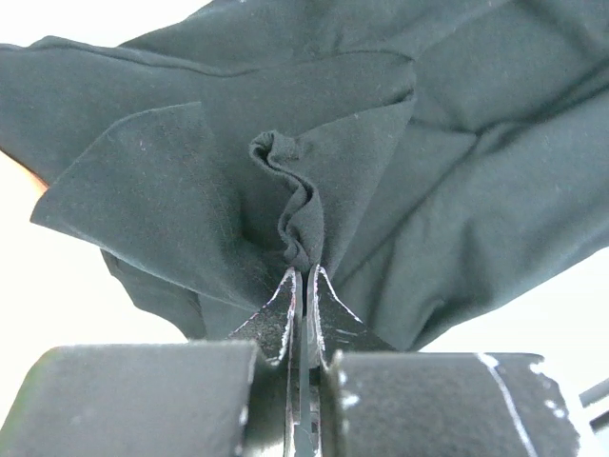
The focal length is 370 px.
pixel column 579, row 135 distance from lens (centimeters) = 21.7
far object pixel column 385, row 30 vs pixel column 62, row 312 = pixel column 62, row 312
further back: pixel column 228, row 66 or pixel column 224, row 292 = pixel column 228, row 66
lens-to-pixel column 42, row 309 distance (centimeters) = 27.7
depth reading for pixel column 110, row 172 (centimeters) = 18.2
